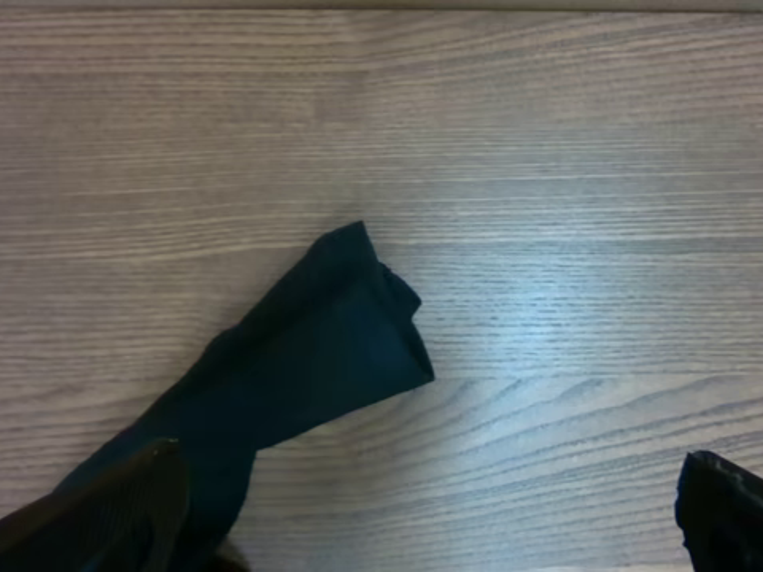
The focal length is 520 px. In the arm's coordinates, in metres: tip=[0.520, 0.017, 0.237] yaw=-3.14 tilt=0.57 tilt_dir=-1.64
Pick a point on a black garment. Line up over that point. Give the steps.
Black garment: pixel (323, 351)
Spot straight below the gripper: (416, 385)
Gap right in the image: about -0.053 m
Gap up in the image: about 0.020 m
Image right, in the arm's axes = (cos(yaw), sin(yaw)) = (cos(-3.14), sin(-3.14)) = (-1.000, -0.002)
Image up, in the arm's axes = (-sin(yaw), cos(yaw)) = (0.002, -1.000)
Move = gap right * image right + gap up * image up = -0.053 * (-1.000, -0.002) + 0.020 * (0.002, -1.000) = (0.053, -0.020) m
Goal = tip + move = (0.520, 0.017) + (0.053, -0.020) = (0.573, -0.003) m
Distance to move = sqrt(0.053^2 + (-0.020)^2) = 0.057 m
Lined up to begin with (within 0.02 m)? 0.057 >= 0.02, so no
